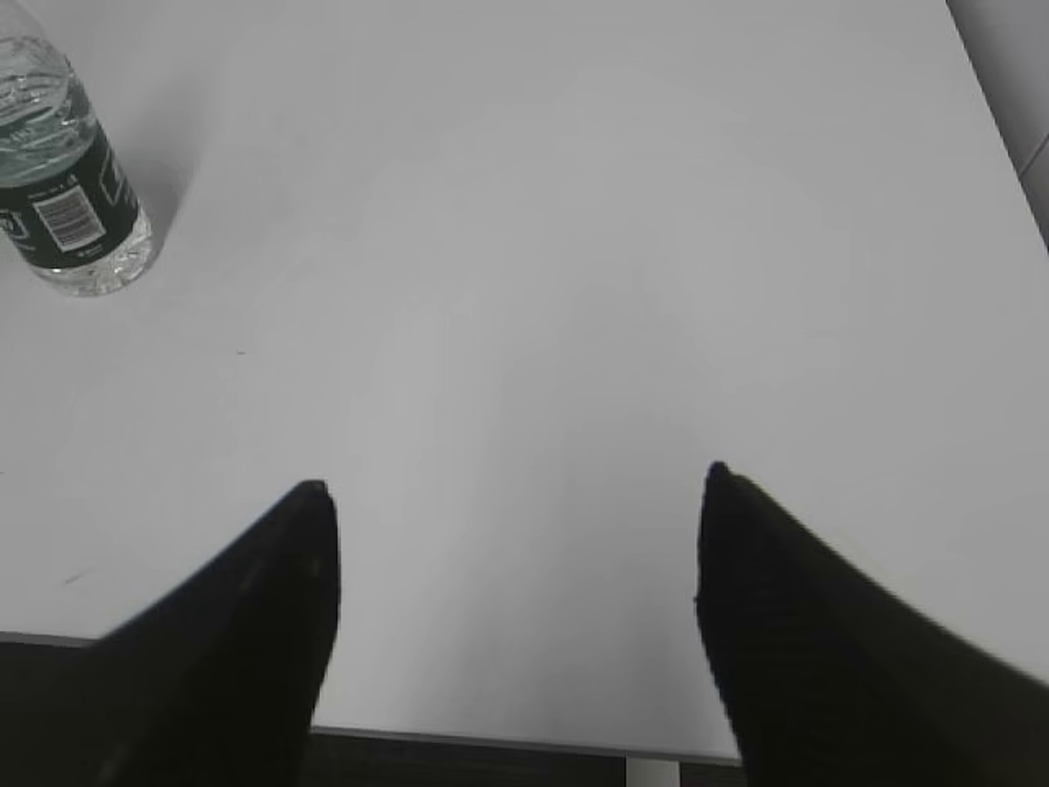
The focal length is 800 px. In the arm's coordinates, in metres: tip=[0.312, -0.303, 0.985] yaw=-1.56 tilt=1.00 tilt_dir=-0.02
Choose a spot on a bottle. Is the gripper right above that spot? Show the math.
Bottle: at (66, 189)
Spot straight below the gripper: (486, 744)
Error right in the image ≈ -0.188 m
Error up in the image ≈ 0.217 m
Image right, in the arm's axes = (cos(yaw), sin(yaw)) = (cos(-1.56), sin(-1.56)) = (0.011, -1.000)
Image up, in the arm's axes = (-sin(yaw), cos(yaw)) = (1.000, 0.011)
Move = error right * image right + error up * image up = -0.188 * (0.011, -1.000) + 0.217 * (1.000, 0.011) = (0.215, 0.190) m
New position = tip + move = (0.312, -0.303) + (0.215, 0.190) = (0.527, -0.113) m
Distance to move = sqrt(0.215^2 + 0.190^2) = 0.287 m
Lined up (within 0.02 m)? 0.287 >= 0.02, so no
